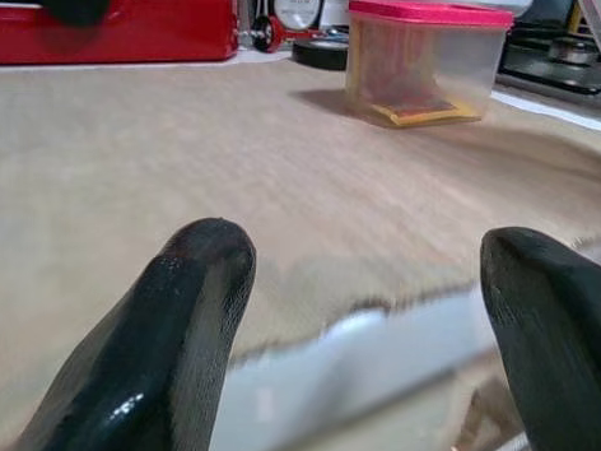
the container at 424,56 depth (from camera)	29.8 centimeters
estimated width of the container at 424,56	9.4 centimeters
